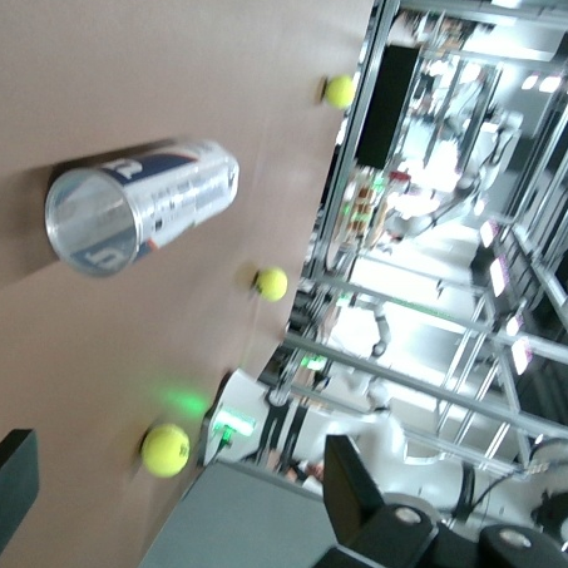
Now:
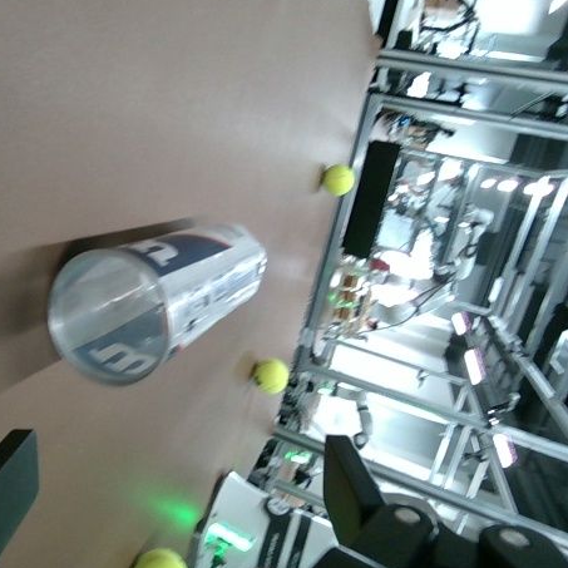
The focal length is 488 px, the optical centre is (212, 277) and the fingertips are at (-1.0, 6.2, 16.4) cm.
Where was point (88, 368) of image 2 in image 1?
[79, 264]
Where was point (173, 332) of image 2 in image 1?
[141, 233]
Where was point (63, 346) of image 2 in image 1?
[59, 248]
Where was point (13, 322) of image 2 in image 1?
[14, 228]
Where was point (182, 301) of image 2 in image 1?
[148, 210]
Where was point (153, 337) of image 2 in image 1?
[126, 240]
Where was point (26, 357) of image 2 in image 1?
[29, 257]
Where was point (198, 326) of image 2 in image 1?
[166, 228]
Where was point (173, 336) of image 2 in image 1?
[141, 236]
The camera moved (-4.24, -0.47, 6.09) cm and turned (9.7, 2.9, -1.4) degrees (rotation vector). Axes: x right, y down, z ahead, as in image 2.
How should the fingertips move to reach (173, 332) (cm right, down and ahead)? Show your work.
Match in image 1: (141, 233)
Lens distortion: small
With the camera's turn undone = (141, 233) rotated by (-9.7, -2.9, 1.4) degrees = (116, 314)
Parallax in x = 116 - 173 = -57 px
Pixels from centre = 116 - 212 = -96 px
Depth = (focal length * move right - pixels from centre * move ahead) / parallax = (488 * (-4.24) - (-96) * 6.09) / (-57) = (-2069.12 - (-584.64)) / (-57) = -1484.48 / (-57) = 26.0 cm
Right of the camera = (x - centre x) * depth / focal length = (173 - 212) * 26.0 / 488 = -2.1 cm
Down from the camera = (y - centre y) * depth / focal length = (332 - 277) * 26.0 / 488 = 2.9 cm
From the fingertips = (right, down, depth) - fingertips = (-2.1, 2.9, 26.0) - (-1.0, 6.2, 16.4) = (-1.1, -3.3, 9.6) cm
Between the fingers? no
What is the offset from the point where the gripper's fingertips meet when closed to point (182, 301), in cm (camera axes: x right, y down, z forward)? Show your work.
Match in image 1: (148, 210)
Lens distortion: small
With the camera's turn undone = (148, 210) rotated by (-9.7, -2.9, 1.4) degrees = (124, 291)
Parallax in x = 124 - 182 = -58 px
Pixels from centre = 124 - 212 = -88 px
Depth = (focal length * move right - pixels from centre * move ahead) / parallax = (488 * (-4.24) - (-88) * 6.09) / (-58) = (-2069.12 - (-535.92)) / (-58) = -1533.2 / (-58) = 26.4 cm
Right of the camera = (x - centre x) * depth / focal length = (182 - 212) * 26.4 / 488 = -1.6 cm
Down from the camera = (y - centre y) * depth / focal length = (301 - 277) * 26.4 / 488 = 1.3 cm
From the fingertips = (right, down, depth) - fingertips = (-1.6, 1.3, 26.4) - (-1.0, 6.2, 16.4) = (-0.6, -4.9, 10.0) cm
Between the fingers? no
